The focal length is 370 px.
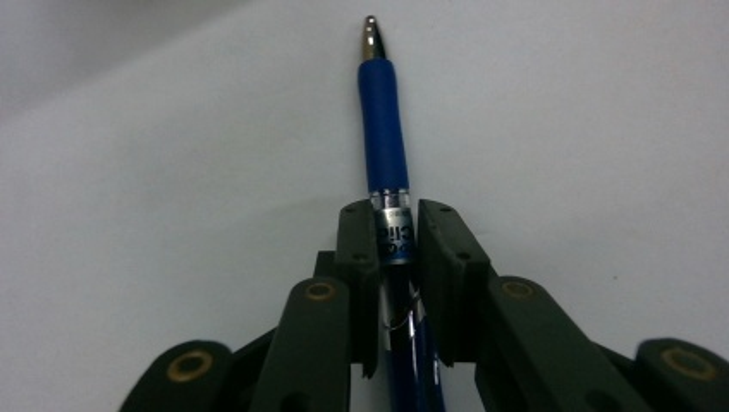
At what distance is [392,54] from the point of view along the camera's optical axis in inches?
4.69

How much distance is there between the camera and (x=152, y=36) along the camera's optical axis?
0.12m

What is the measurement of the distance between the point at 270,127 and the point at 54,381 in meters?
0.10

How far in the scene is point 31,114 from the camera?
0.12m

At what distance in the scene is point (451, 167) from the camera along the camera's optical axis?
0.12 m

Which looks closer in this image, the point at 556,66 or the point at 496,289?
the point at 496,289

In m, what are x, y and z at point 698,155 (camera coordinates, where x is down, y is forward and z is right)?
(-0.016, 0.115, 0.104)

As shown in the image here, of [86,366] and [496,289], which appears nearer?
[496,289]

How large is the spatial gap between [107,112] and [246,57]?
1.86 inches

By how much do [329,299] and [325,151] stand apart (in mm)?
61

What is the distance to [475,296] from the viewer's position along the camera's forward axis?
0.233 ft

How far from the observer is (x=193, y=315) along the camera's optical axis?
0.360 feet

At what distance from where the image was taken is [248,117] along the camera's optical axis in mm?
117

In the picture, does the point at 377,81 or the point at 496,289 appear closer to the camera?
the point at 496,289

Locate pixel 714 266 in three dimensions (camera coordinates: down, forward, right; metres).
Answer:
(0.018, 0.111, 0.105)

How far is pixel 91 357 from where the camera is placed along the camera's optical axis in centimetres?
10.8

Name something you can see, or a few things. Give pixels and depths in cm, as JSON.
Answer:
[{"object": "blue pen", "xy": [384, 129], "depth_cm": 9.4}]

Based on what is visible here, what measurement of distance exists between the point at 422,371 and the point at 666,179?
0.10 m
